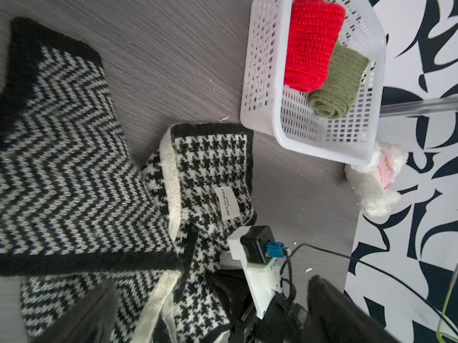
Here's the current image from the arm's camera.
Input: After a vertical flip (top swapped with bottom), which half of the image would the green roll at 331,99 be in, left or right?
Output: right
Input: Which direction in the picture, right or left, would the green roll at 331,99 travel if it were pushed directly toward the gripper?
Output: left
